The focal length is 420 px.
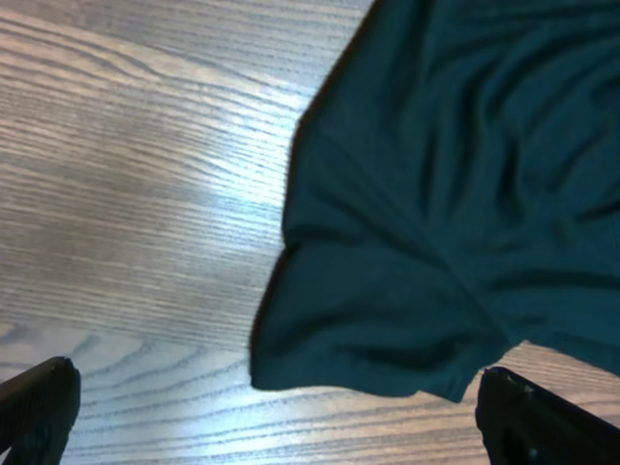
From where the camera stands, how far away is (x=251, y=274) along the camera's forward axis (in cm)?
24.7

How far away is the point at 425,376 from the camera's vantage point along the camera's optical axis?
0.272 metres

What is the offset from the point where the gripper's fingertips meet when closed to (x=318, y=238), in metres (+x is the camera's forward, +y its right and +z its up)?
(0.159, 0.012, 0.030)

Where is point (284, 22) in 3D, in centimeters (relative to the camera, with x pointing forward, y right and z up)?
(23.9, -1.5, 12.0)

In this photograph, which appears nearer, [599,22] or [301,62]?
[301,62]

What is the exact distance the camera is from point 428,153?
26.9 centimetres

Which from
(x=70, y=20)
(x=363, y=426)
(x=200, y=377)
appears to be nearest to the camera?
(x=70, y=20)

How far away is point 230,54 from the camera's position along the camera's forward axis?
23.2cm

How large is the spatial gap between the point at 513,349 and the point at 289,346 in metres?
0.164

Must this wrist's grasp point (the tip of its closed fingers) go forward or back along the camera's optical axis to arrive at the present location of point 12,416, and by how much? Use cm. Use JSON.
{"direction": "back", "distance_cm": 2.5}

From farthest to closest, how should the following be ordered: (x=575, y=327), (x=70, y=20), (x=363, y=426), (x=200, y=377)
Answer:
(x=575, y=327), (x=363, y=426), (x=200, y=377), (x=70, y=20)

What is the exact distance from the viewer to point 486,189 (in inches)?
11.05

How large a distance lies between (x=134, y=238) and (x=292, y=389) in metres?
0.133

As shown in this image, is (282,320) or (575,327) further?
(575,327)

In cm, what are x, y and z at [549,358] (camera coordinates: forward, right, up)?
(31.4, 17.3, -9.1)

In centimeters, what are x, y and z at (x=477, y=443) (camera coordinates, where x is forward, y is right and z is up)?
(30.4, 11.9, -15.0)

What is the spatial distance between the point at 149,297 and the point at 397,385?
162 millimetres

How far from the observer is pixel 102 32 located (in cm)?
21.3

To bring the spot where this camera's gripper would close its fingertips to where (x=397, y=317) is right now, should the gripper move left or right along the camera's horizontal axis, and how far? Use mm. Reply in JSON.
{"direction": "right", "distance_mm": 62}

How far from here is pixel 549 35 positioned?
0.930 feet

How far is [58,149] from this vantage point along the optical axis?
8.35 inches

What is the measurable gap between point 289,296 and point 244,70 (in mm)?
133

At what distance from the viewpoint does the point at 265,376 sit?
249mm

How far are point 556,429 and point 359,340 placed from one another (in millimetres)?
195

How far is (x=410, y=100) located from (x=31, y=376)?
0.242 m

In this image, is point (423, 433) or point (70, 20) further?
point (423, 433)

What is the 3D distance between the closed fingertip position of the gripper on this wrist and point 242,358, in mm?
165
